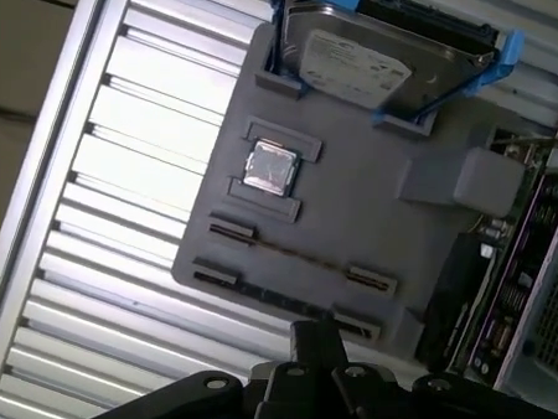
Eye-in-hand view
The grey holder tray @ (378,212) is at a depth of 0.368 metres.
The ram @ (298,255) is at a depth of 0.368 metres.
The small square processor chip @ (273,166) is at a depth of 0.354 metres.
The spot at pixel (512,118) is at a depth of 0.373 metres.
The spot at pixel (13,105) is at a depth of 1.126 metres.
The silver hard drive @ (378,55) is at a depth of 0.247 metres.
